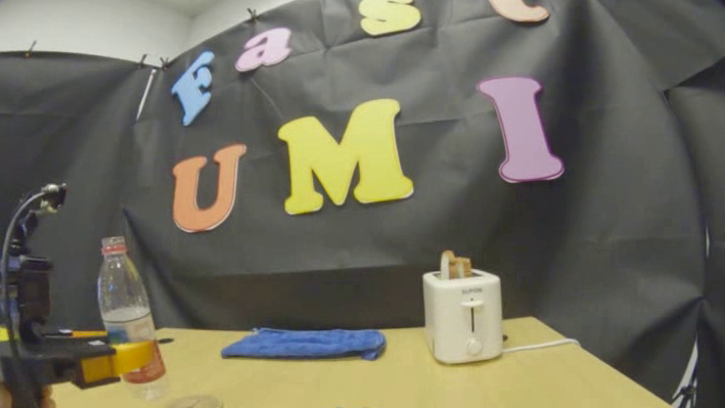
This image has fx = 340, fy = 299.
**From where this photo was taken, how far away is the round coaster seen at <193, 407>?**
33.5 cm

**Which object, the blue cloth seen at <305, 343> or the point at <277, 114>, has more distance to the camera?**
The point at <277, 114>

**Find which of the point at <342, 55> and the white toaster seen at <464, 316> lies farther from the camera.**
The point at <342, 55>

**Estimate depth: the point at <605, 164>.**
60.3 cm

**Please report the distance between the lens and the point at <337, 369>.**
51.1 cm

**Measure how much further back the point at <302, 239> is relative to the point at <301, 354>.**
26.8 cm

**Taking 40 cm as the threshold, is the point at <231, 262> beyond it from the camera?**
Yes

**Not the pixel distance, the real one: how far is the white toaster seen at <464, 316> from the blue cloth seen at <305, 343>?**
35.2 cm

